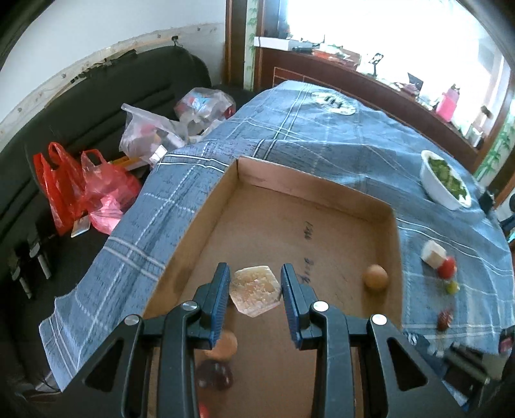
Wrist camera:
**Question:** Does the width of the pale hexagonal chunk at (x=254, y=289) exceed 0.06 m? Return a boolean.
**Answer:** False

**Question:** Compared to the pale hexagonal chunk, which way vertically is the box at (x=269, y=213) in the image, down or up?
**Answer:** Up.

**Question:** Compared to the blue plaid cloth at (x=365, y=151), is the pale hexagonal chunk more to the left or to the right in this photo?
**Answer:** Left.

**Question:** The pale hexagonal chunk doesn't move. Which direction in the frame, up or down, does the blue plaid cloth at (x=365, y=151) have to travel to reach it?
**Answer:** Down.

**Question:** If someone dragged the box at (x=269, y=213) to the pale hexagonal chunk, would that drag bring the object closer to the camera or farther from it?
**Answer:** Closer.

